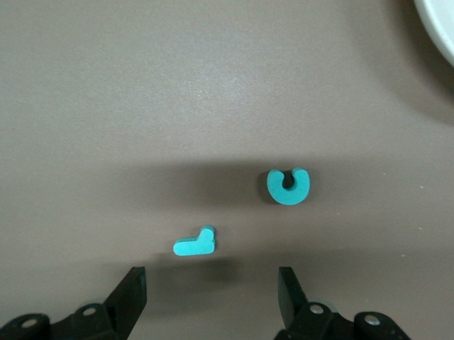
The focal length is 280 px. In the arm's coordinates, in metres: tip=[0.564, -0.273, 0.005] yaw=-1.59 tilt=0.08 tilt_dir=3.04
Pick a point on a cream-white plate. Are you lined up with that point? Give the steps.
Cream-white plate: pixel (441, 21)
Going straight down, the gripper lands at: (213, 264)
Offset right in the picture ~ 0.125 m
Offset up in the picture ~ 0.141 m
Picture right, in the arm's axes = (cos(yaw), sin(yaw)) = (cos(-1.59), sin(-1.59)) = (-0.019, -1.000)
Picture up, in the arm's axes = (-sin(yaw), cos(yaw)) = (1.000, -0.019)
Move = offset right * picture right + offset up * picture up = 0.125 * (-0.019, -1.000) + 0.141 * (1.000, -0.019) = (0.139, -0.128) m
Goal = tip + move = (0.564, -0.273) + (0.139, -0.128) = (0.703, -0.401) m
Length of the move = sqrt(0.139**2 + (-0.128)**2) = 0.189 m
Lined up (within 0.02 m)? 0.189 >= 0.02, so no
